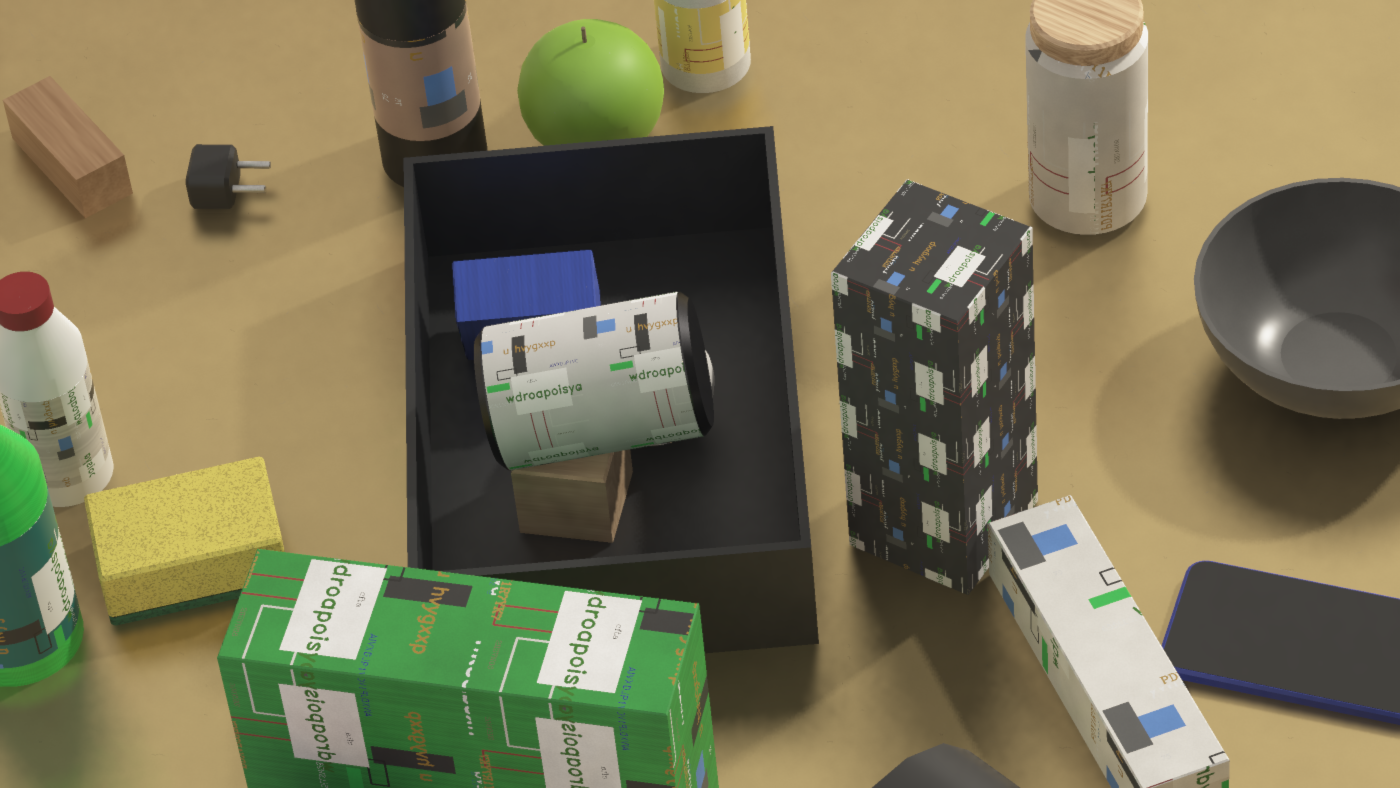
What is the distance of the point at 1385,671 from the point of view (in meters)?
2.206

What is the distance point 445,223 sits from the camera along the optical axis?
2437mm

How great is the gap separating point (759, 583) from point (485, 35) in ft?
1.622

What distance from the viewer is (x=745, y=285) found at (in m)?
2.423

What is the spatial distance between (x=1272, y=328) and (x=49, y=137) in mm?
690

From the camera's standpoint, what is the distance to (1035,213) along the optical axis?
8.035ft

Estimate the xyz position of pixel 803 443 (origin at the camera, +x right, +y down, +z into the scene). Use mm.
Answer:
(54, 26, 2346)

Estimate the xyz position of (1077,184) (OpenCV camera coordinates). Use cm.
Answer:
(20.3, -11.3, 240.0)

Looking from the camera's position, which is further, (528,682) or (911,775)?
(528,682)

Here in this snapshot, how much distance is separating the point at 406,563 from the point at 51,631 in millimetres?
187

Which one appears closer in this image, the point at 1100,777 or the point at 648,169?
the point at 1100,777

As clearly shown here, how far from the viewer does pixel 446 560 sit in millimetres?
2305

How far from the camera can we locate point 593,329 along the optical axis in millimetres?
2235

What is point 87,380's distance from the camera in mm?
2309

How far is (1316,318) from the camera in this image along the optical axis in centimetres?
237.6

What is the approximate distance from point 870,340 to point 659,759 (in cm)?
24.9

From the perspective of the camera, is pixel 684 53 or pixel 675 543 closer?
pixel 675 543
